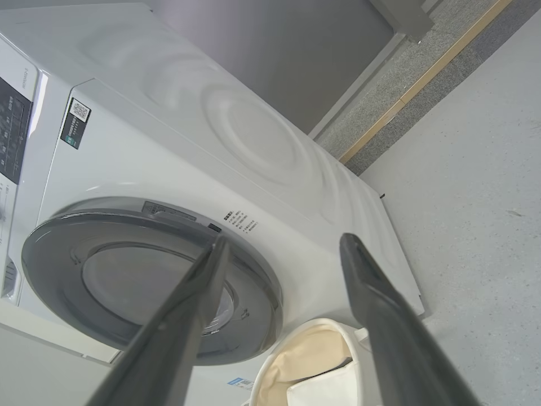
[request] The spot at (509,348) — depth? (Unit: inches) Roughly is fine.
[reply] 17 in.
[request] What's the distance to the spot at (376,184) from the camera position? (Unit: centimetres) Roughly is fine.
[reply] 99 cm.
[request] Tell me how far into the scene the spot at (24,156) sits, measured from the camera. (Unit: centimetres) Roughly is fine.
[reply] 40 cm.
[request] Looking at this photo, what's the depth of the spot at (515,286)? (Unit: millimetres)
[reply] 469 mm.
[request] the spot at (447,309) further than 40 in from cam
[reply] No.
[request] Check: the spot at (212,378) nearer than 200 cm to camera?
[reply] Yes.
